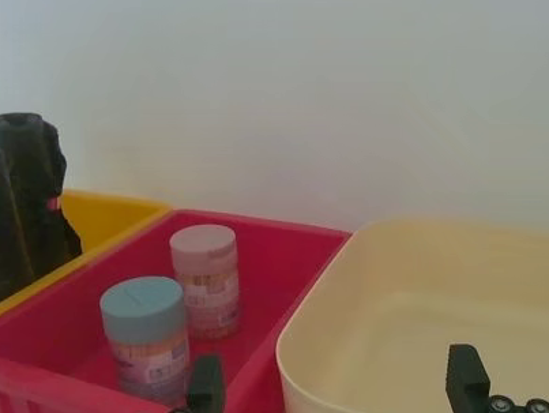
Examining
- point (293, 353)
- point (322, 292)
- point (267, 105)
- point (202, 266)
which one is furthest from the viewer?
point (267, 105)

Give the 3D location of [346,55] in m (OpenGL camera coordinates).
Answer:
(0.064, 0.132, -0.479)

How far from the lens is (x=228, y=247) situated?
1.313 ft

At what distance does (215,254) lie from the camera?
39.5 centimetres

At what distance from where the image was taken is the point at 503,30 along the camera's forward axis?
0.418 metres

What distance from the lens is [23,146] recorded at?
442 millimetres

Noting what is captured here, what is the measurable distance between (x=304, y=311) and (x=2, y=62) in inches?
19.69

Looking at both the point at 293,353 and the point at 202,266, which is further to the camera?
the point at 202,266

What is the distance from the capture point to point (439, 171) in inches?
18.86

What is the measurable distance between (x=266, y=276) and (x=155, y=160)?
20.3cm

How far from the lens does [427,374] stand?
37.7 cm

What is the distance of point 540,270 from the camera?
16.49 inches

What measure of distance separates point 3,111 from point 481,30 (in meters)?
0.536

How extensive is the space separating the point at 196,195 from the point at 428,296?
0.271 meters

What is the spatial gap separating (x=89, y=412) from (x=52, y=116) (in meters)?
0.451

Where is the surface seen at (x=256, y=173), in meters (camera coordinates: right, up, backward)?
(-0.017, 0.033, -0.554)

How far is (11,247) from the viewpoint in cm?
37.8

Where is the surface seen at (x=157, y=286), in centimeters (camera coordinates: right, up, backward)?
(-7.3, -5.1, -34.1)

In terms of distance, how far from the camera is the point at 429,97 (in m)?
0.460

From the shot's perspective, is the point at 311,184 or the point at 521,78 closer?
the point at 521,78

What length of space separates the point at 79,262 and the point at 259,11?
26.9 centimetres

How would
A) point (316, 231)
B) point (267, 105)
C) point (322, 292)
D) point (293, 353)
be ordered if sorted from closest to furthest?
point (293, 353) < point (322, 292) < point (316, 231) < point (267, 105)

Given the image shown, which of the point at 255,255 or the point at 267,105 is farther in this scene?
the point at 267,105
